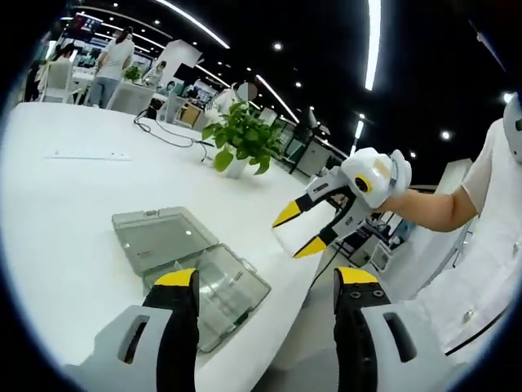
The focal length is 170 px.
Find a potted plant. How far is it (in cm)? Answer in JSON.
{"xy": [245, 139], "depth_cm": 64.9}
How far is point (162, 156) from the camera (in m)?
0.54
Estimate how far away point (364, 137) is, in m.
4.31
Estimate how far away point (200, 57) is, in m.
3.83
